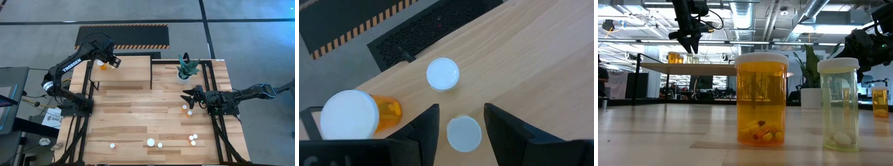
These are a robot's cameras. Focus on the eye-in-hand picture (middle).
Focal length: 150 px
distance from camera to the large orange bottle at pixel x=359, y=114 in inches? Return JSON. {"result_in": 4.5}
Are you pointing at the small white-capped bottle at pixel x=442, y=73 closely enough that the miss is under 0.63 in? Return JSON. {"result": false}
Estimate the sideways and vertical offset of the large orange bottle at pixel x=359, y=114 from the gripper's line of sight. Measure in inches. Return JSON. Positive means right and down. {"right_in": -3.1, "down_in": 0.2}
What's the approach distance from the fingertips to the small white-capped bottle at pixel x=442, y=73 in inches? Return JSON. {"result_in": 0.7}
